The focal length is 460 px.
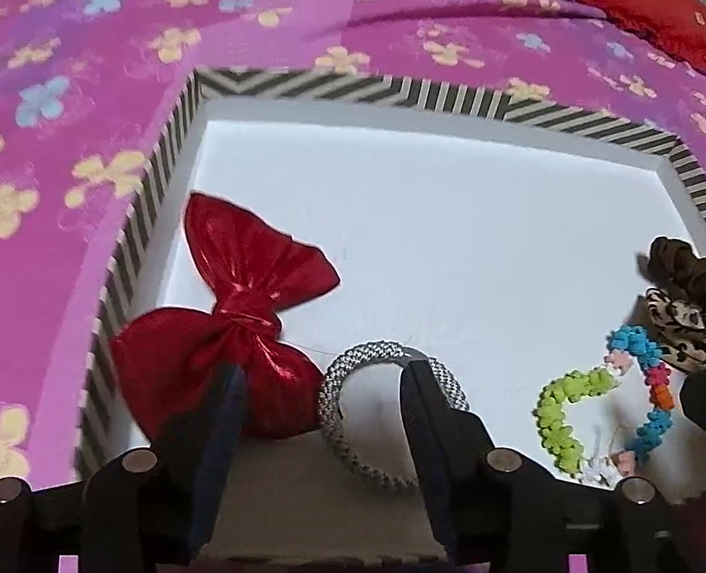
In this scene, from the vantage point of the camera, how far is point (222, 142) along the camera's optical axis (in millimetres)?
239

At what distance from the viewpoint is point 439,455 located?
0.09 metres

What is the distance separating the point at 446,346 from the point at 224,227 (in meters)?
0.10

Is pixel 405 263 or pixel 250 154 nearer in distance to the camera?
pixel 405 263

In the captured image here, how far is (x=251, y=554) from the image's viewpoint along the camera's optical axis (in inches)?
5.23

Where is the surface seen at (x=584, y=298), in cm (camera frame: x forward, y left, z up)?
(21.2, -11.6, -0.8)

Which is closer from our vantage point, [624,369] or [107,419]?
[107,419]

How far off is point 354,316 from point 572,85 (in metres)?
0.31

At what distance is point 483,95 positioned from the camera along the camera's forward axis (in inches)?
9.59

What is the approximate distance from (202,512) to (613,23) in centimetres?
70.0

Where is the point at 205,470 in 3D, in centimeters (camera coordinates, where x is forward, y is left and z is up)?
(8.0, 2.7, -3.5)

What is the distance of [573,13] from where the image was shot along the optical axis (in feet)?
1.51

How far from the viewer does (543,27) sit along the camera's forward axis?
41.9 cm

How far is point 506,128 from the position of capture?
26.0cm

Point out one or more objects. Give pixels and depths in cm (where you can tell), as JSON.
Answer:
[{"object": "grey bangle", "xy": [363, 389]}, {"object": "red bow", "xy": [242, 322], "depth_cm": 15.9}]

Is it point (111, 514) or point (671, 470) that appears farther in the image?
point (671, 470)

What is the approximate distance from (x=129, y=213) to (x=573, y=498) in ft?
0.55

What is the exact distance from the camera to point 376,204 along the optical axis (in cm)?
22.7
